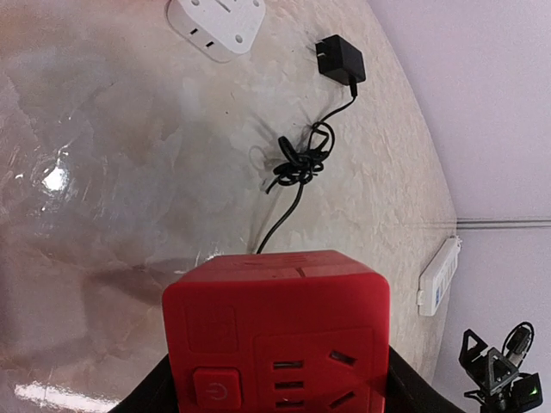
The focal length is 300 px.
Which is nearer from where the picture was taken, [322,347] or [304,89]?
[322,347]

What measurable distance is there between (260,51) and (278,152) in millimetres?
76

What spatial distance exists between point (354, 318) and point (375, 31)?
0.453 meters

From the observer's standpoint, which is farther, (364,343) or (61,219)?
(61,219)

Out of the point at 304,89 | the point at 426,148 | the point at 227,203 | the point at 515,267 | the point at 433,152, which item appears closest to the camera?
the point at 227,203

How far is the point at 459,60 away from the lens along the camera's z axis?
0.427m

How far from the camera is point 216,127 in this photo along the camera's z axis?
0.559 feet

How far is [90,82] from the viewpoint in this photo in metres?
0.113

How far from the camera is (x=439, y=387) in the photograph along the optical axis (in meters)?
0.717

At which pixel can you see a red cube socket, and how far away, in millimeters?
(275, 331), 68 millimeters

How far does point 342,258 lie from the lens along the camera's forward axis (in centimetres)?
9.4

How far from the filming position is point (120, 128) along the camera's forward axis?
12.6 cm

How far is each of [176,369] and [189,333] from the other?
1.2cm

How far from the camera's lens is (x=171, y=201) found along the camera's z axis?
5.81 inches

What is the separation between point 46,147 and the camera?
0.329 feet

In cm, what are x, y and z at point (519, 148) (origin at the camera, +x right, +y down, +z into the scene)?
(56.4, -13.6, 54.0)

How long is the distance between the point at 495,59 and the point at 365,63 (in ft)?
0.937

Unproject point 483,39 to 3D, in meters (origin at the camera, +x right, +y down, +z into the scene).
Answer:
(0.344, -0.279, 0.369)
